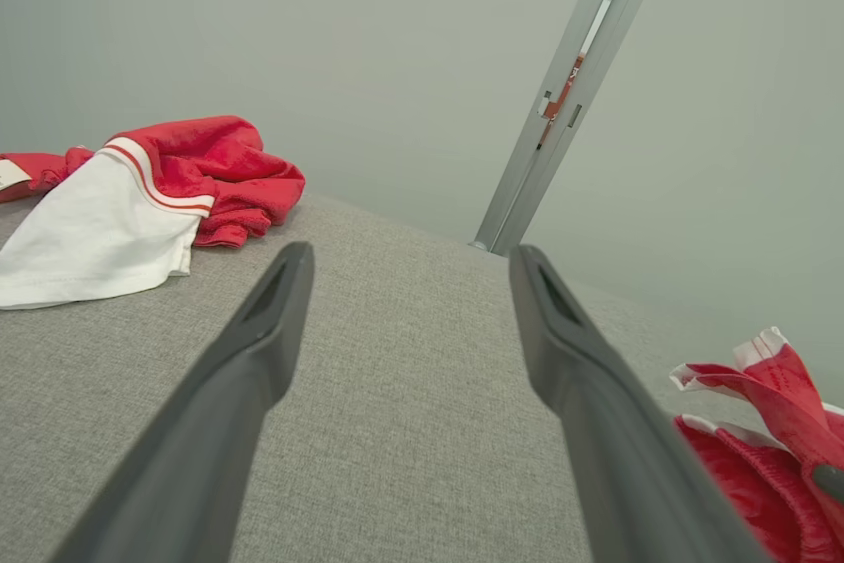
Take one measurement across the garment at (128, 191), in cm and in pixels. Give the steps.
Real size: about 9.7 cm
Endpoints: (118, 135), (147, 288)
Size in the image = sqrt((147 - 118)^2 + (288 - 135)^2) = 156 px
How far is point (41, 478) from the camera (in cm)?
19.0
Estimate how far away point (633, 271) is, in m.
0.81
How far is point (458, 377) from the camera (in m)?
0.31
